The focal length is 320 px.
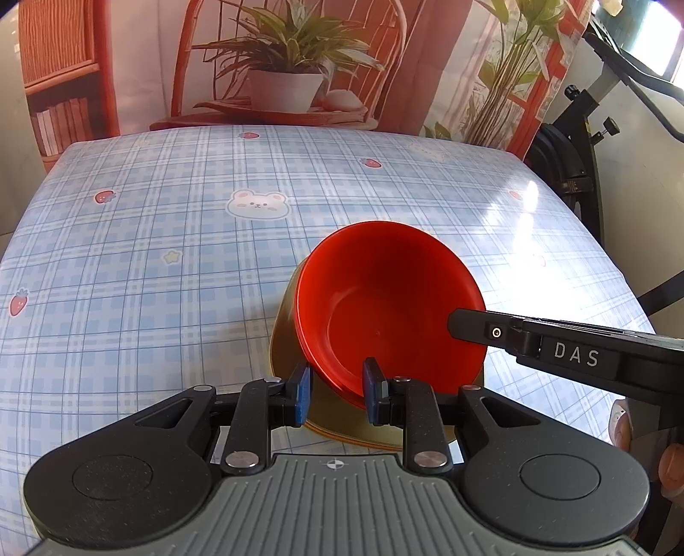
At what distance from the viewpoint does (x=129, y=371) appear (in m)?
0.185

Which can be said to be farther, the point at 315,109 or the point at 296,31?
the point at 315,109

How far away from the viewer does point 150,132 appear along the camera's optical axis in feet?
1.253

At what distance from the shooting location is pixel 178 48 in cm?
35.5

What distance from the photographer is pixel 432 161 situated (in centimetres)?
45.6

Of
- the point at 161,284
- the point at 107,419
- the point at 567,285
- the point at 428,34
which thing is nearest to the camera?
the point at 107,419

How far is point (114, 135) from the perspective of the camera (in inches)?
16.64

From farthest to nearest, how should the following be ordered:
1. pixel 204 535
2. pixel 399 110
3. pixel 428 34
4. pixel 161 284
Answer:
pixel 399 110, pixel 428 34, pixel 161 284, pixel 204 535

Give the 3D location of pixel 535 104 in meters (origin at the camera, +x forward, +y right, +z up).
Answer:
(0.600, 0.508, 0.472)

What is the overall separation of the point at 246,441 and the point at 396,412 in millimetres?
49

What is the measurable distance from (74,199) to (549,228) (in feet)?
2.168

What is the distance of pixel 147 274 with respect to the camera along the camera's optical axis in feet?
0.768

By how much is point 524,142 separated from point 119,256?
91.9 cm

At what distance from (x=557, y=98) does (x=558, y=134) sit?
0.125 meters

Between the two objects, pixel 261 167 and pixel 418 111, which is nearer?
pixel 261 167

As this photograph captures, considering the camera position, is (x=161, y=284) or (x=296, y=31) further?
(x=296, y=31)

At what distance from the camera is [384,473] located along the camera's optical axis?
57 millimetres

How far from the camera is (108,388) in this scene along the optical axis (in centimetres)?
17.3

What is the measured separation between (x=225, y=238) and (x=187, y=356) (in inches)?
4.63

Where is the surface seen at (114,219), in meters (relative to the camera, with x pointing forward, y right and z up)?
(0.262, -0.223, 0.070)

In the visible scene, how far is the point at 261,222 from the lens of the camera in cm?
29.8

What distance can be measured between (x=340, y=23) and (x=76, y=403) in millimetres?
600

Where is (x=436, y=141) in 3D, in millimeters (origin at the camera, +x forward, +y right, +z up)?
(526, 184, 271)
